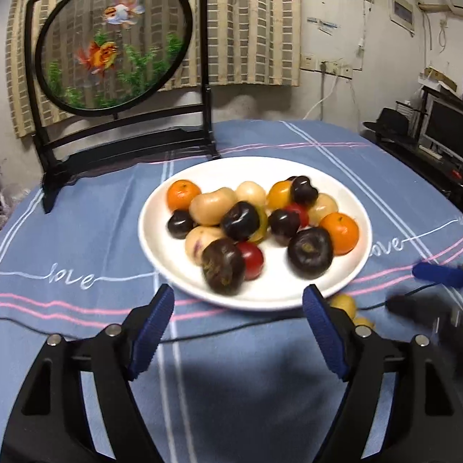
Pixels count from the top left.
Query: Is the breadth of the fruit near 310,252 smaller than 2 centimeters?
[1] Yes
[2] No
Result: 2
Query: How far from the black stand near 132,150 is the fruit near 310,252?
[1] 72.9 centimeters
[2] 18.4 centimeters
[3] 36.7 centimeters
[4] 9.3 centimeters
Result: 3
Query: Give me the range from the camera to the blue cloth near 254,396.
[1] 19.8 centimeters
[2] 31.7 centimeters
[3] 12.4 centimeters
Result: 3
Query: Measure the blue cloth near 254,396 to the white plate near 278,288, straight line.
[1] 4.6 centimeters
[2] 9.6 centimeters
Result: 2
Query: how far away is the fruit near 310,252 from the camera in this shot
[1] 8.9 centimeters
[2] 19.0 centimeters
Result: 2
